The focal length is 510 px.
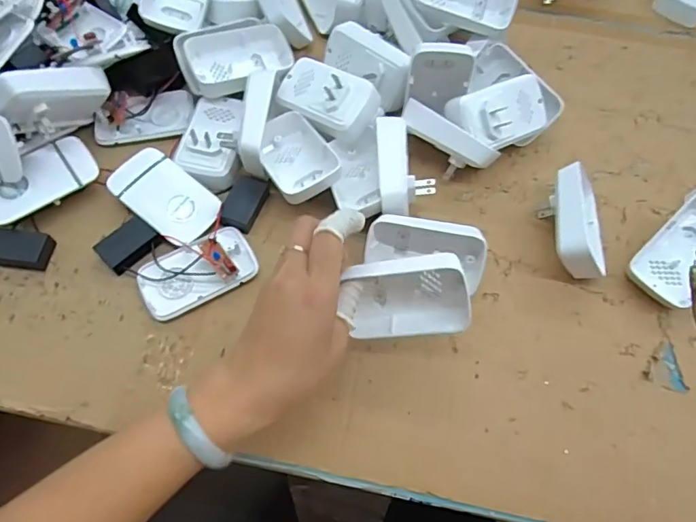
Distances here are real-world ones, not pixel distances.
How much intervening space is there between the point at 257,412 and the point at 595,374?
27.2 cm

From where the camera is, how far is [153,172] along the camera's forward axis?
0.46 meters

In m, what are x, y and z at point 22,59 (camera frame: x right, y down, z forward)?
(-0.297, -0.184, 0.464)

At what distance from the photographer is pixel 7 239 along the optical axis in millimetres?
445

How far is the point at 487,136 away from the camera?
0.46m

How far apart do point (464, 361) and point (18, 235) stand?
0.40m

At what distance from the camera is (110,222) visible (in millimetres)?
459

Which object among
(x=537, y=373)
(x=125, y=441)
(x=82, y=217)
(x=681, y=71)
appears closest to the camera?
(x=125, y=441)

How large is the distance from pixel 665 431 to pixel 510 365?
12.4cm

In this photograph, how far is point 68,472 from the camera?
0.31 m

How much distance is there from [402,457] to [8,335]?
1.090ft

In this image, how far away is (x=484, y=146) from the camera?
457 millimetres

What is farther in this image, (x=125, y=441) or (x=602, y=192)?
(x=602, y=192)

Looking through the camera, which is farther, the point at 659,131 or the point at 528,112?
the point at 659,131

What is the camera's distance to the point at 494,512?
36.8 cm

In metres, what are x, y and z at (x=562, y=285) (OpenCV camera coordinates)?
(0.186, 0.022, 0.442)

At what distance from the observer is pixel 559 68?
0.56 meters

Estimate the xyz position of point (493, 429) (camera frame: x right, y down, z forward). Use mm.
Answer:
(112, 129, 391)

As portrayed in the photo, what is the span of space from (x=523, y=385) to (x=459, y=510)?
10.7cm

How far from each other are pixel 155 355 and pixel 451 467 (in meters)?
0.25

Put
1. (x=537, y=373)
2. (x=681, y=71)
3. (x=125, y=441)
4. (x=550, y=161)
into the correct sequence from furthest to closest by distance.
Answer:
(x=681, y=71)
(x=550, y=161)
(x=537, y=373)
(x=125, y=441)

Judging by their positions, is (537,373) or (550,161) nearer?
(537,373)

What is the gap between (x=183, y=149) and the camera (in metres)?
0.48
